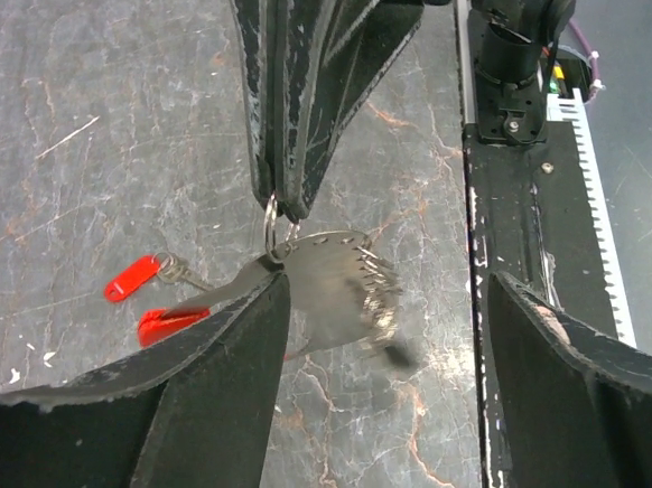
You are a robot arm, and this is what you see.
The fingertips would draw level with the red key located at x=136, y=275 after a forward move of 14 cm.
